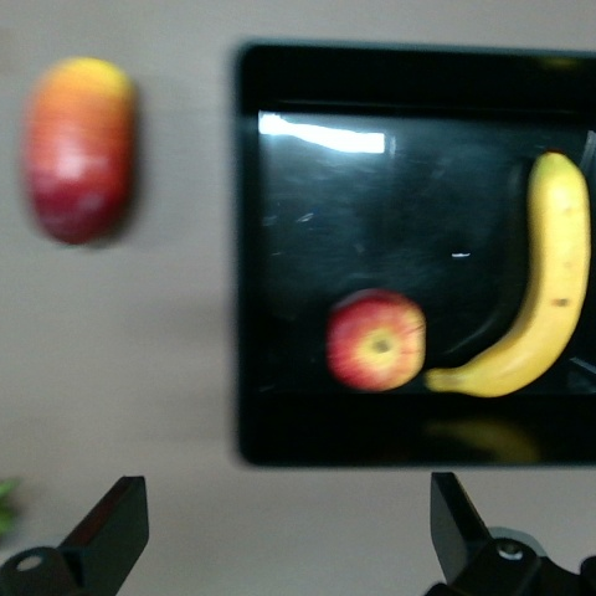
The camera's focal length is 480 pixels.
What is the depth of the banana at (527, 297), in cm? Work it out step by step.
True size: about 17.1 cm
Opposite edges: (477, 396), (586, 185)
Size in pixels = sqrt((586 - 477)^2 + (396 - 185)^2) = 237 px
Distance = focal length * true size / size in pixels = 480 * 17.1 / 237 = 34.6 cm
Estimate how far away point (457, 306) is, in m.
0.38
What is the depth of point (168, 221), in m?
0.36
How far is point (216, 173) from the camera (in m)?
0.35
